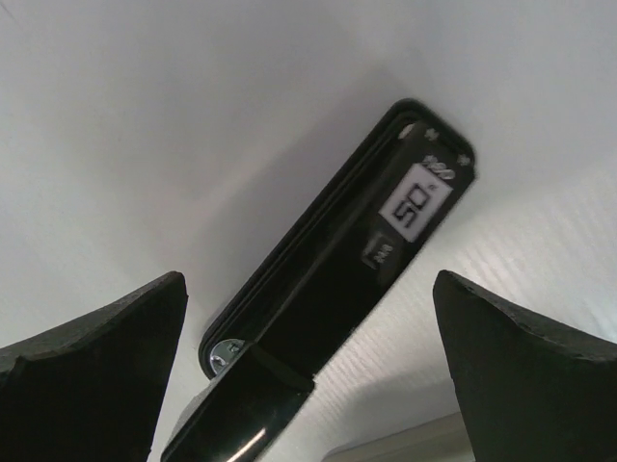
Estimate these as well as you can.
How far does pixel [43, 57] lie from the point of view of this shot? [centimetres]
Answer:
about 16.3 cm
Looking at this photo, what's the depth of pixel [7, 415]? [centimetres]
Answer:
about 6.2 cm
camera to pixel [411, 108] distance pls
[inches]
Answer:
about 5.7 in
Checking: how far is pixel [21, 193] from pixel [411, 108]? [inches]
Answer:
about 6.8 in
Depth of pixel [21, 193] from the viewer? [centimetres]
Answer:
about 18.8 cm
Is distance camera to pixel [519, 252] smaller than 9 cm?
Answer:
no
